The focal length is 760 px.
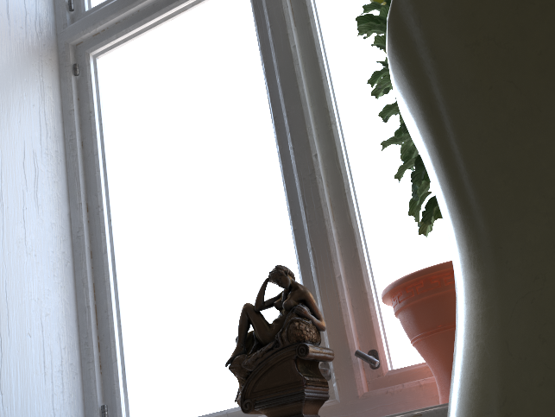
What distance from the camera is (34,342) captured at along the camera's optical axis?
1.73m

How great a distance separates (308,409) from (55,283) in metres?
0.78

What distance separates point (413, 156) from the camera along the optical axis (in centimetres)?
143

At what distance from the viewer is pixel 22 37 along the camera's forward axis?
2029 millimetres

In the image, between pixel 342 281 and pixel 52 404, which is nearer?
pixel 342 281

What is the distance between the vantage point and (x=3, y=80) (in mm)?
1911

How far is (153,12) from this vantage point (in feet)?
6.66

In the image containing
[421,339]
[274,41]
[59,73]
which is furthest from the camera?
[59,73]

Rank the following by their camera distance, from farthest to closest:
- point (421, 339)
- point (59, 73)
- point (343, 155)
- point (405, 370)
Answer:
point (59, 73)
point (343, 155)
point (405, 370)
point (421, 339)

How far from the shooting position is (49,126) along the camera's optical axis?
6.59ft

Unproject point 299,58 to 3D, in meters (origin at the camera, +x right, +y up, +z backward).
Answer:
(0.05, 0.34, -1.74)

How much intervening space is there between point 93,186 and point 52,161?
4.8 inches

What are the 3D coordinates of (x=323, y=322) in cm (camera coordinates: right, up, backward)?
(9, -21, -144)

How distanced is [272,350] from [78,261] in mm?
733

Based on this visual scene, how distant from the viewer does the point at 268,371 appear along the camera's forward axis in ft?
4.56

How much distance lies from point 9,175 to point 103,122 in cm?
34

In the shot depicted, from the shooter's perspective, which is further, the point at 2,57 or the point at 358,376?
the point at 2,57

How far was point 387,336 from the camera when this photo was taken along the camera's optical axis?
1528 millimetres

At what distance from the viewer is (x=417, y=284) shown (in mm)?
1225

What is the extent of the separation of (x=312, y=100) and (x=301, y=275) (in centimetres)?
40

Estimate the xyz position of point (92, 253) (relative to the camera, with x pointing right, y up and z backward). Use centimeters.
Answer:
(-47, -11, -194)

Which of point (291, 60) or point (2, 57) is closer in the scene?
point (291, 60)

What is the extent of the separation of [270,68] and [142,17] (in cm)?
47
